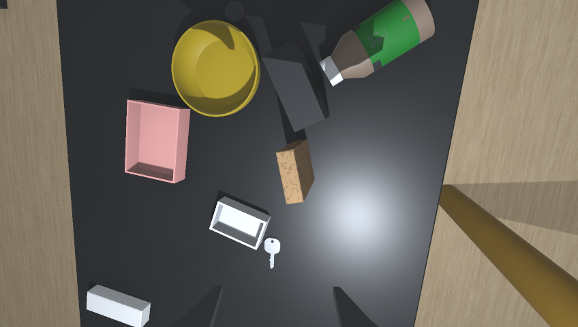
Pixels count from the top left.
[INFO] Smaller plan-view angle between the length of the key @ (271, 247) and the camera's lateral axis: 87°
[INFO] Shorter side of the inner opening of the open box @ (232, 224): 3.7 cm
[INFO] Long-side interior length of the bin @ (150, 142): 9.4 cm
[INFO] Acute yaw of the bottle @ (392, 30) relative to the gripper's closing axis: 32°
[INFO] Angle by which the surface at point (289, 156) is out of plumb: 90°
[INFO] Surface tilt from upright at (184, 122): 0°
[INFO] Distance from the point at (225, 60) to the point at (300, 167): 17.7 cm
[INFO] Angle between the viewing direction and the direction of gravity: 16°
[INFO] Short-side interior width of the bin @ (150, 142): 7.1 cm
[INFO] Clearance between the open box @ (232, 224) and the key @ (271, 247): 0.4 cm
